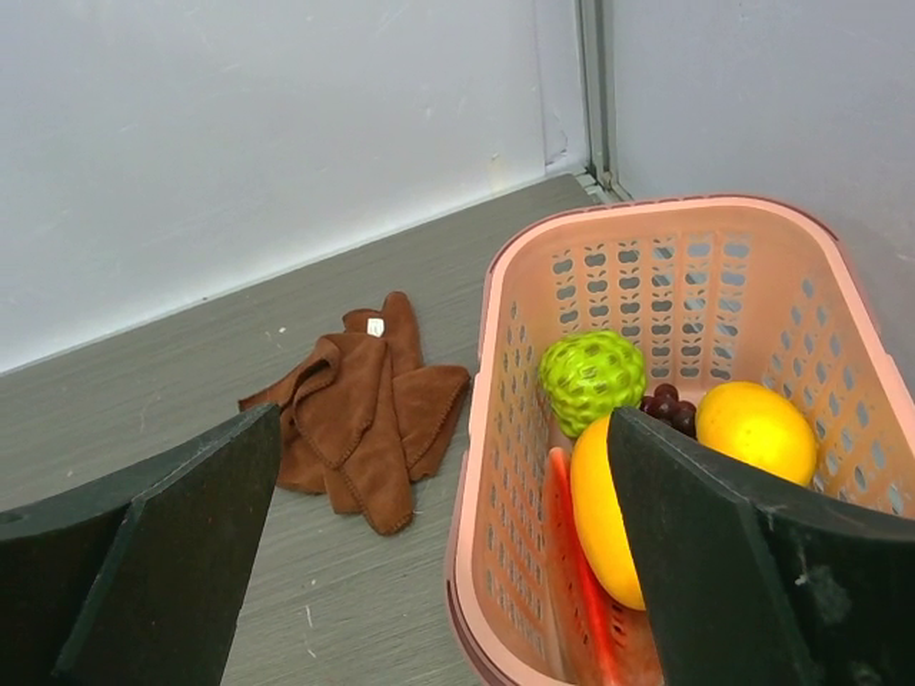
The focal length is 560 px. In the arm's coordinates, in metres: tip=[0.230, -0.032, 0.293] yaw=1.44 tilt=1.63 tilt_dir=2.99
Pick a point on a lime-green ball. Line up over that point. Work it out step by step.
Lime-green ball: pixel (592, 370)
Going straight down, the gripper lands at: (552, 661)
Error right in the picture ~ 0.053 m
Error up in the picture ~ 0.153 m
Picture right, in the arm's axes = (cos(yaw), sin(yaw)) = (cos(1.44), sin(1.44)) = (0.130, 0.991)
Picture up, in the arm's axes = (-sin(yaw), cos(yaw)) = (-0.991, 0.130)
Move = error right * picture right + error up * picture up = 0.053 * (0.130, 0.991) + 0.153 * (-0.991, 0.130) = (-0.145, 0.072) m
Goal = tip + move = (0.230, -0.032) + (-0.145, 0.072) = (0.085, 0.040) m
Distance to move = sqrt((-0.145)**2 + 0.072**2) = 0.162 m
Already lined up (within 0.02 m)? 0.162 >= 0.02, so no
